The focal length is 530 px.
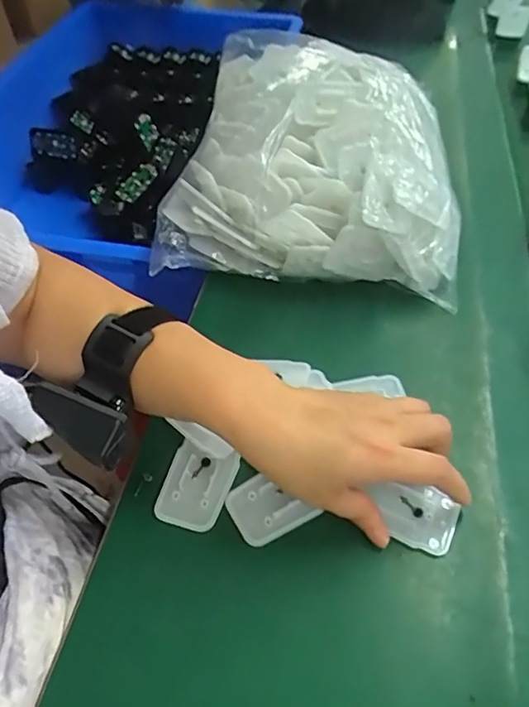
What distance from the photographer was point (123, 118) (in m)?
0.738

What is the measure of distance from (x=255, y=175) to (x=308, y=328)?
0.138 metres

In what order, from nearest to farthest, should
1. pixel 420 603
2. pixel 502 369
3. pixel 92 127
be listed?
pixel 420 603 → pixel 502 369 → pixel 92 127

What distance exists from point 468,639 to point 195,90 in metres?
0.750

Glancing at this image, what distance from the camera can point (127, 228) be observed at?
0.653 m

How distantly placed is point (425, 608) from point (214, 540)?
0.132 meters

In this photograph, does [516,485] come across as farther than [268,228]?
No

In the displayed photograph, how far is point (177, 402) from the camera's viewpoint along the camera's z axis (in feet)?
1.031

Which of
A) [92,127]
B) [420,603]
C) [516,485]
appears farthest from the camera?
[92,127]

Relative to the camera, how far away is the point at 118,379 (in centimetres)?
31.9

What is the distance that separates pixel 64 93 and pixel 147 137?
21.7 centimetres

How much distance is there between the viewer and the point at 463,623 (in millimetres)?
296

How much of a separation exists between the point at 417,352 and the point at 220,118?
29.4 cm

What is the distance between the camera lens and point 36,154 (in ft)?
2.372

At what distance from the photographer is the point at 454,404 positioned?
1.260ft

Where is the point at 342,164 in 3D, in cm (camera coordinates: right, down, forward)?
(6.5, -15.8, 44.0)

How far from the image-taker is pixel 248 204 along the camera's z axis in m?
0.451

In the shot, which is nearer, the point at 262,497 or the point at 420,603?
the point at 420,603

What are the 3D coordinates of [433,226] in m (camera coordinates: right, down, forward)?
(0.136, -0.102, 0.424)

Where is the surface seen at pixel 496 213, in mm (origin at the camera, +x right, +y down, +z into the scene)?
(271, -164, 617)

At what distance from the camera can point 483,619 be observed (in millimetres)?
296

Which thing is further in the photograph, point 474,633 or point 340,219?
point 340,219

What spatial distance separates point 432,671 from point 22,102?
0.859 metres
